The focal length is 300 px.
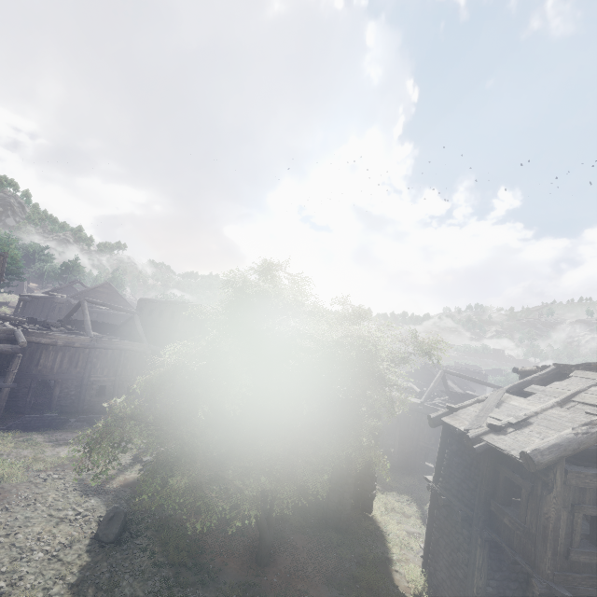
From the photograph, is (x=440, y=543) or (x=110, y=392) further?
(x=110, y=392)

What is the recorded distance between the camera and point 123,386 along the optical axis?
2617 cm

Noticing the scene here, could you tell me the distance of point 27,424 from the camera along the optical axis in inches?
726

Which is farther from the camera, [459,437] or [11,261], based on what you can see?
[11,261]

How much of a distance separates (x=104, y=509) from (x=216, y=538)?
4850 millimetres

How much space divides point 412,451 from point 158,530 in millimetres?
21227

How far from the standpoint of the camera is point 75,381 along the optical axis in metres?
23.3

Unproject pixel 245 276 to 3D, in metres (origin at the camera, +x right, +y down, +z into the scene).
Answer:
(-1.52, -0.63, 8.63)

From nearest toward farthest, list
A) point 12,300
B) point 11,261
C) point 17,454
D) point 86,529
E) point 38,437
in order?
1. point 86,529
2. point 17,454
3. point 38,437
4. point 11,261
5. point 12,300

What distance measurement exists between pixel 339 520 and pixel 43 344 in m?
23.1

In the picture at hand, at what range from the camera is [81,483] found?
45.3 feet

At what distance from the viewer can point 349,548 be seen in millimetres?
13586

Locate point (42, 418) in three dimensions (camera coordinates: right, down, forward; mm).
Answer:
(-16312, 7636, 19016)

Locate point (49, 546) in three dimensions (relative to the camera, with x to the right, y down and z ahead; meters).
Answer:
(-8.30, 8.26, 9.96)

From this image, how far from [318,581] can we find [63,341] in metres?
23.1

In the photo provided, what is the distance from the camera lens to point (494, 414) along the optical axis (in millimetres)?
11406

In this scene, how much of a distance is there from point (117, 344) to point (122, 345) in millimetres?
470

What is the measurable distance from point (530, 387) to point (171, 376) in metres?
14.4

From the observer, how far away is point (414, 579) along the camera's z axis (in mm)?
11672

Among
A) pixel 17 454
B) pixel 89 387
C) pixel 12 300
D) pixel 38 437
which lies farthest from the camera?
pixel 12 300

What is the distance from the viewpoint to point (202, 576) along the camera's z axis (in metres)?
10.2

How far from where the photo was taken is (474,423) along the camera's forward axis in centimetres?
1127

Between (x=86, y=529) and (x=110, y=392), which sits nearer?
(x=86, y=529)
